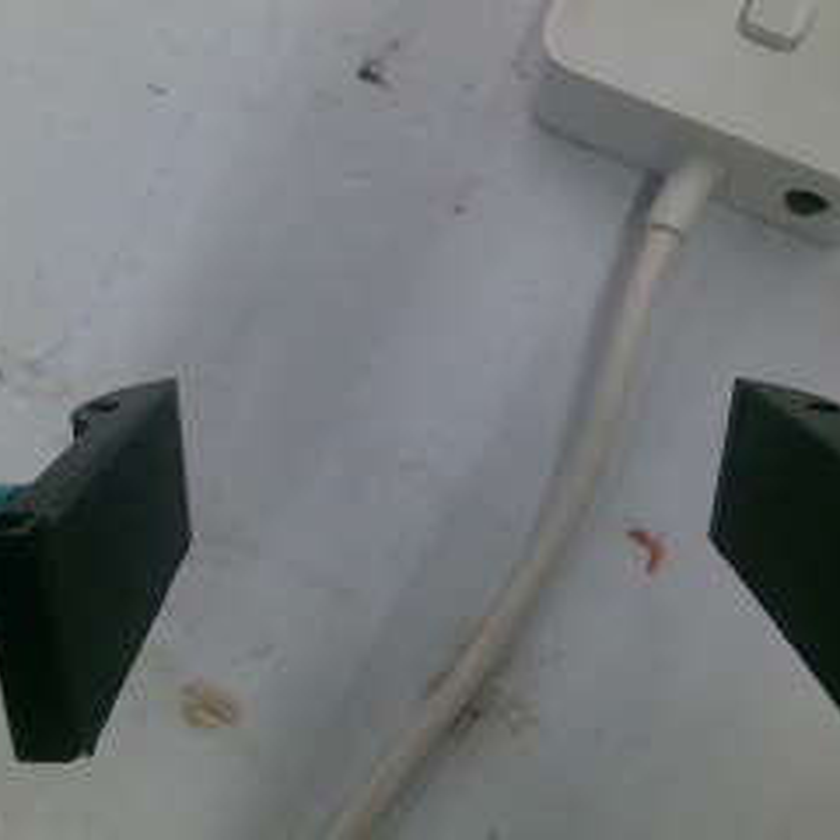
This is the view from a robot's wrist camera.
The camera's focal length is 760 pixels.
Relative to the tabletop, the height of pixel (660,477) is 0.00 m.
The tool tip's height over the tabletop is 0.07 m.
